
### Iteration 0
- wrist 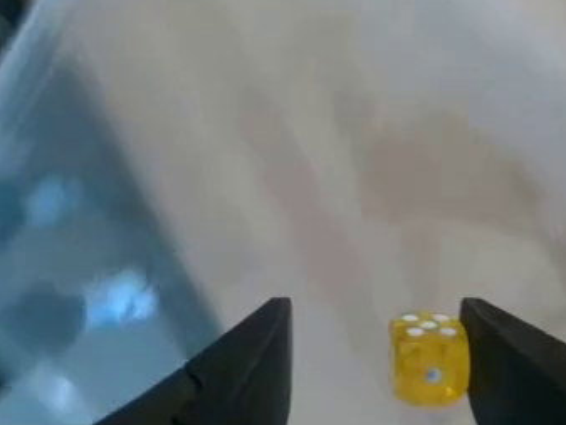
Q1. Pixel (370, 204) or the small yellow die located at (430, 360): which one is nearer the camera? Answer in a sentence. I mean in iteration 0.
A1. In the comparison between pixel (370, 204) and the small yellow die located at (430, 360), the closer to the camera is the small yellow die located at (430, 360).


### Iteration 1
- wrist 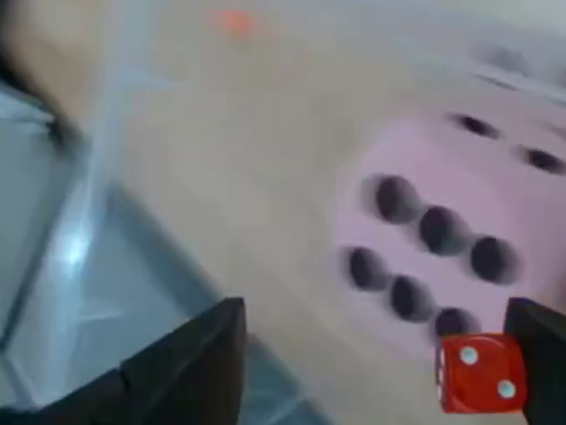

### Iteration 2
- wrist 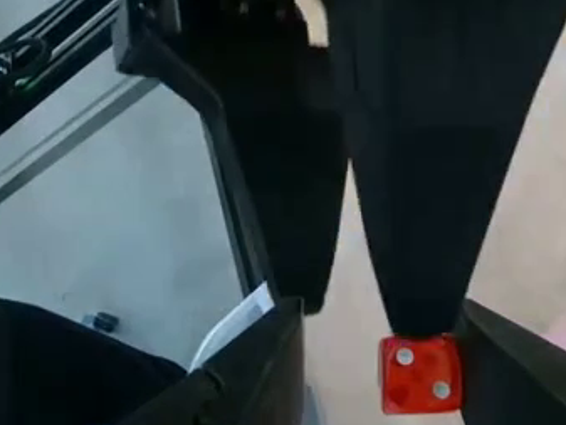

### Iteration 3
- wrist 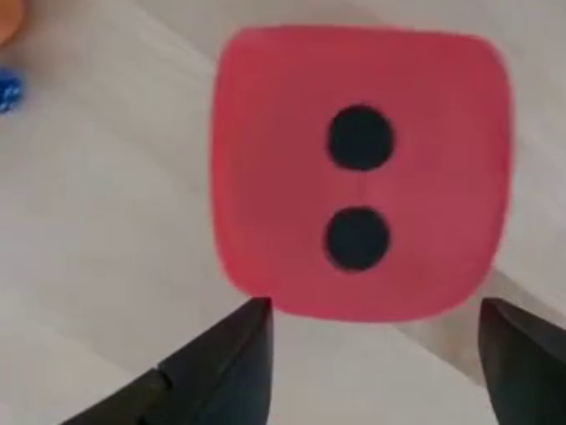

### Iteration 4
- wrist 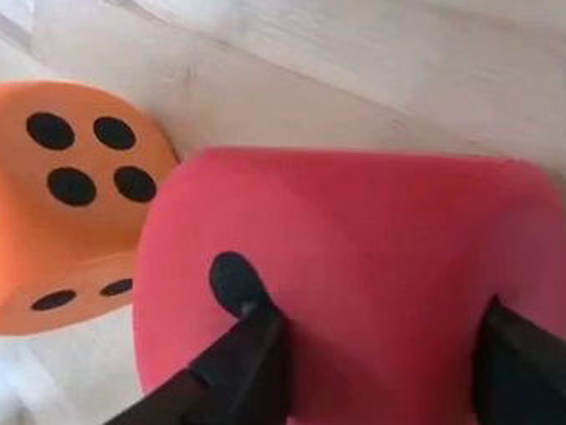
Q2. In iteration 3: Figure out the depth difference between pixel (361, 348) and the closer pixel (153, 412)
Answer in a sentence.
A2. Seen from the camera, pixel (361, 348) lies further off than pixel (153, 412) by about 176 mm.

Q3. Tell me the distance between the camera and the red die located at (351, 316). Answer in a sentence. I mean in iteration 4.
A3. Judging by eye, the red die located at (351, 316) is 84 mm from the camera.


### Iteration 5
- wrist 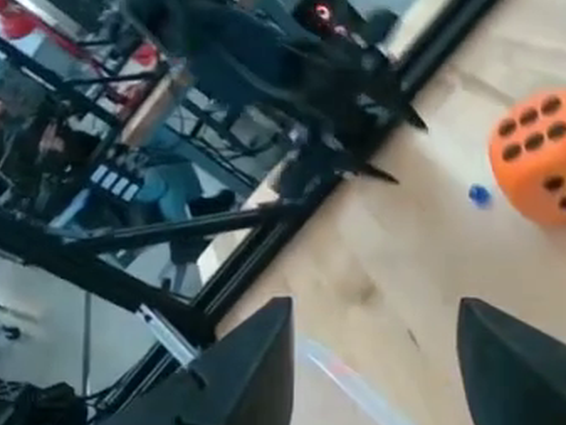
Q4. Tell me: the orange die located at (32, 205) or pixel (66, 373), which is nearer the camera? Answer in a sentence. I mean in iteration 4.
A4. Between the orange die located at (32, 205) and pixel (66, 373), the one more in the foreground is the orange die located at (32, 205).

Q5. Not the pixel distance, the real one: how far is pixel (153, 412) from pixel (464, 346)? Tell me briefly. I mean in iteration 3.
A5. The distance of pixel (153, 412) from pixel (464, 346) is about 199 mm.

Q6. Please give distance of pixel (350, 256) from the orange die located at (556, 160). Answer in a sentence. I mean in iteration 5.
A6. Pixel (350, 256) and the orange die located at (556, 160) are 300 mm apart.

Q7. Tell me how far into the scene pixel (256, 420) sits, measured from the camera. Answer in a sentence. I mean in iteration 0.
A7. Judging by eye, pixel (256, 420) is 73 mm from the camera.

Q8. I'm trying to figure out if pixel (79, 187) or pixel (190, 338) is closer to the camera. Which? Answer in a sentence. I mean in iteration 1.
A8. Looking at pixel (79, 187) and pixel (190, 338), the camera sits closer to pixel (190, 338).

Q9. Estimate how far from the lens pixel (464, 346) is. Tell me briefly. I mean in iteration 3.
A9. In camera coordinates, pixel (464, 346) has a depth of 234 mm.

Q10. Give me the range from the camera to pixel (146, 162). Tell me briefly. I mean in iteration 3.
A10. The range from the camera to pixel (146, 162) is 228 mm.

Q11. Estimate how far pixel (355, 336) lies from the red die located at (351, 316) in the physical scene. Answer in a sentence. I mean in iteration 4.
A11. Between the red die located at (351, 316) and pixel (355, 336), the distance is 3 mm.

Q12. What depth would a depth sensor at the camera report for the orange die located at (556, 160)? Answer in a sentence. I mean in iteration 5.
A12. The camera depth at the orange die located at (556, 160) is 394 mm.

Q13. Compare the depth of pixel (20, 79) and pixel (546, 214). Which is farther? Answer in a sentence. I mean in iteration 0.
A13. From the camera's viewpoint, the farther of pixel (20, 79) and pixel (546, 214) is pixel (20, 79).

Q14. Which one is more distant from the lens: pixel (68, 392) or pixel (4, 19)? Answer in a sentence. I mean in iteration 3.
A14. Checking pixel (68, 392) against pixel (4, 19), the farther from the camera turns out to be pixel (68, 392).

